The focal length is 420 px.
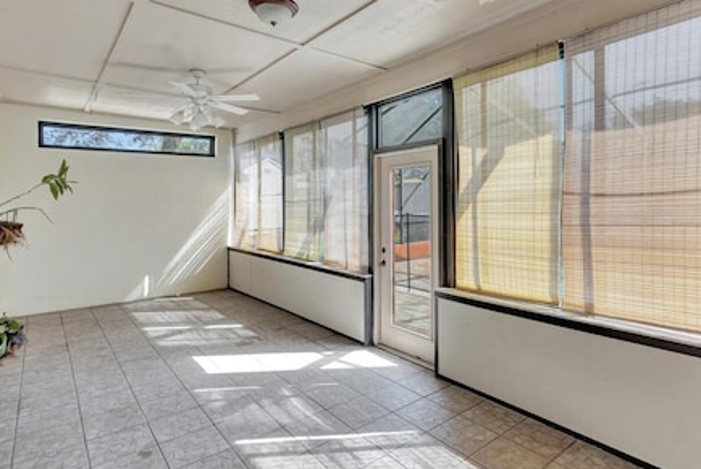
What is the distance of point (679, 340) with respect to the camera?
2167 millimetres

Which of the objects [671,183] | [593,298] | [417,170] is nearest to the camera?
[671,183]

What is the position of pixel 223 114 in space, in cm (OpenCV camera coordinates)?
(-183, -179, 625)

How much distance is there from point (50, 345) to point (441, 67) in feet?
16.0

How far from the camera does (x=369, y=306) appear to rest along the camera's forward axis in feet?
14.9

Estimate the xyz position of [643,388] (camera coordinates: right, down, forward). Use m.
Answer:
(1.65, 0.85, 2.33)

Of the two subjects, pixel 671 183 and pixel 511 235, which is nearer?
pixel 671 183

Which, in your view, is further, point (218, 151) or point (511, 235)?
point (218, 151)

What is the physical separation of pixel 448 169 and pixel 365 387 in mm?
1943

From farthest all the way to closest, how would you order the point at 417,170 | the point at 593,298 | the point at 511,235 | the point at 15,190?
the point at 15,190, the point at 417,170, the point at 511,235, the point at 593,298

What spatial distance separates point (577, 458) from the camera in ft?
8.23

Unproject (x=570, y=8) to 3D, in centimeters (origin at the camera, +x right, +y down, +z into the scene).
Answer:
(143, -146, 255)

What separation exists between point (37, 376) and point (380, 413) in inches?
121

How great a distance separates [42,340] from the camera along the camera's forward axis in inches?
197

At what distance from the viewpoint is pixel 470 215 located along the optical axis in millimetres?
3374

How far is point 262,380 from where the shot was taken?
3761mm

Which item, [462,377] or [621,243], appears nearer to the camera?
[621,243]

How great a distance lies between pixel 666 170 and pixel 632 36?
2.65 ft

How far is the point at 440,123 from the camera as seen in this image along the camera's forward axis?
144 inches

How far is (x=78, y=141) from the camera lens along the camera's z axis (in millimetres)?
6138

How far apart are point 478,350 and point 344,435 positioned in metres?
1.18

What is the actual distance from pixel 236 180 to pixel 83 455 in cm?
515

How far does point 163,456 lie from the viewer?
107 inches
